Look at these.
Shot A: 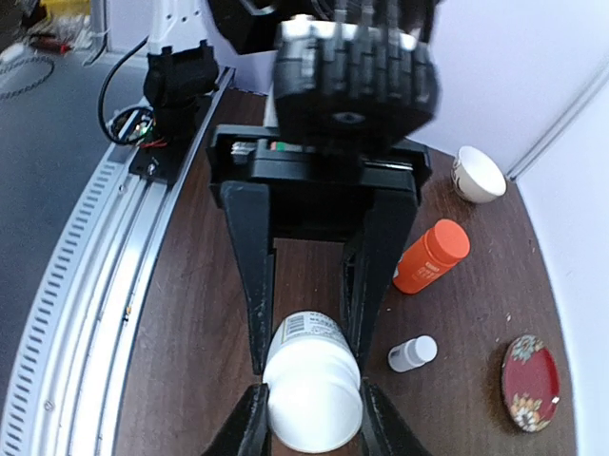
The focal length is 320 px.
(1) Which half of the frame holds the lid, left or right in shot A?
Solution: Right.
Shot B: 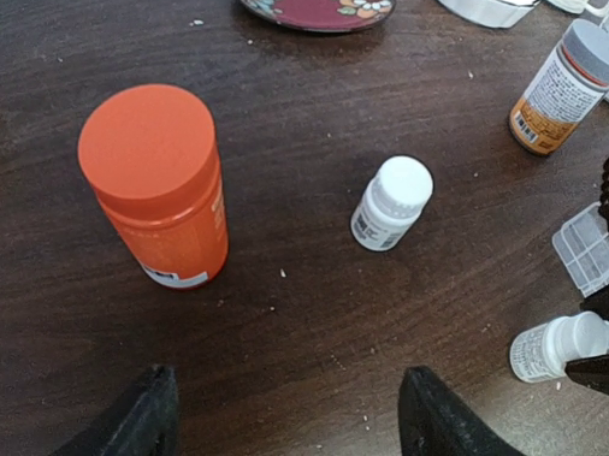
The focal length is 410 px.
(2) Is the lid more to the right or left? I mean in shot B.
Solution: Left.
